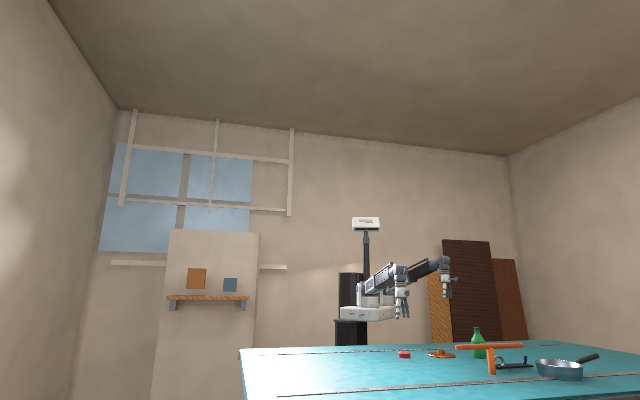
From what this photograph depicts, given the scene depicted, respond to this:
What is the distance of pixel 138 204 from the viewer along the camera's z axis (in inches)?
136.41

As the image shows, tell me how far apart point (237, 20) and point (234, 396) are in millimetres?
3134

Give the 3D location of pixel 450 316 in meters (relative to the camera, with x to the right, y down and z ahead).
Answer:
(1.483, 1.324, 3.889)

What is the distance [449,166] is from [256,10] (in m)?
3.255

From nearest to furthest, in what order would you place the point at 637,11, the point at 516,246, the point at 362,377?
the point at 362,377
the point at 637,11
the point at 516,246

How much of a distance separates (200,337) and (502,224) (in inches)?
155.49

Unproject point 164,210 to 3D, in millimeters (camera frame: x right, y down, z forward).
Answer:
(-1596, 108, 3513)

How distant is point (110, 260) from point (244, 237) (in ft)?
4.296

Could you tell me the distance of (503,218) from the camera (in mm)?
4626

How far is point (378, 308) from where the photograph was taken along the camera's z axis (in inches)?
94.47

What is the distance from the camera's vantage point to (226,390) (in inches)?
121.88

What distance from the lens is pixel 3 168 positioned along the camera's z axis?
198.0 centimetres

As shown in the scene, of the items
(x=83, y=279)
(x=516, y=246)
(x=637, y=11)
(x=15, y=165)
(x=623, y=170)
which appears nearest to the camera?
(x=15, y=165)

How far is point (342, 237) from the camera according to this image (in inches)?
157.29

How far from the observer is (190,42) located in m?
2.658

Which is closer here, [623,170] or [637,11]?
[637,11]

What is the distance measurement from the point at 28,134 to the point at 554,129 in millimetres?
4989

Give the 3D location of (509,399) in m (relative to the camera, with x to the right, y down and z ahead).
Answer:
(0.621, 0.654, 1.121)

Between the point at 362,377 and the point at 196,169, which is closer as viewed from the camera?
the point at 362,377

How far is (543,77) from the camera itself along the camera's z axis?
3038 millimetres

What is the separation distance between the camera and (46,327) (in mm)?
2584

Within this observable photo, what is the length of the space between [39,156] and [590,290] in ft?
16.664

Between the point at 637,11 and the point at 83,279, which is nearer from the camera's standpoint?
the point at 637,11
